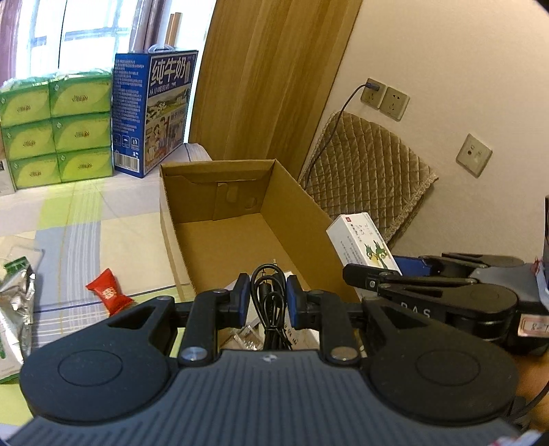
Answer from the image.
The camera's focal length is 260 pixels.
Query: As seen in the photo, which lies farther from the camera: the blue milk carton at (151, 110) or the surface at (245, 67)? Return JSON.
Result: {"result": "surface at (245, 67)"}
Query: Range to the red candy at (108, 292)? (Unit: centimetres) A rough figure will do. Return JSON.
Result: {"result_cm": 29}
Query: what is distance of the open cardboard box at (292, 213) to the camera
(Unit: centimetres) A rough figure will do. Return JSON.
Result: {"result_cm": 44}
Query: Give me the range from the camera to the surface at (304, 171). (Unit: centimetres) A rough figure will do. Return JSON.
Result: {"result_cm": 97}
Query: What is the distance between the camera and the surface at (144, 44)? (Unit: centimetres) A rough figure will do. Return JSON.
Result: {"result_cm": 97}
